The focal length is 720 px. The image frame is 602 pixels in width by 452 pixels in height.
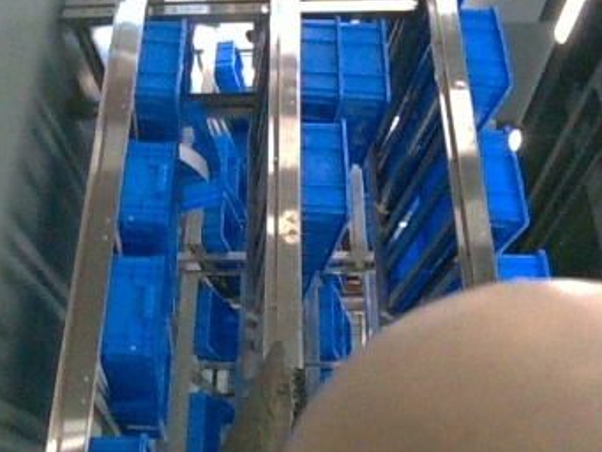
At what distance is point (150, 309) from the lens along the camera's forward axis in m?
2.029

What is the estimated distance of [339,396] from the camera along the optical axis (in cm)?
8.0

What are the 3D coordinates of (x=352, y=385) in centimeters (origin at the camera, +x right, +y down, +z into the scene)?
(0.6, 1.8, 7.9)

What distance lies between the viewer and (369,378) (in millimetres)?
77

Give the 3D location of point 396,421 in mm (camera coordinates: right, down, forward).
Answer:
(9, 19, 72)

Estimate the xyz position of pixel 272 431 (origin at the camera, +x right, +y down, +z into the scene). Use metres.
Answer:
(-0.004, 0.027, 0.093)

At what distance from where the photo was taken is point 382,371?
0.077 m

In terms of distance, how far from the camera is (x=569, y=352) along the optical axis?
2.78 inches

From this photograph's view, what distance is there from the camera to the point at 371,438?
7.2 cm

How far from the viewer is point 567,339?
0.235ft

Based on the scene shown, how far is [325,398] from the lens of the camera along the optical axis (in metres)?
0.083

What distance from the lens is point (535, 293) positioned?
0.078 metres
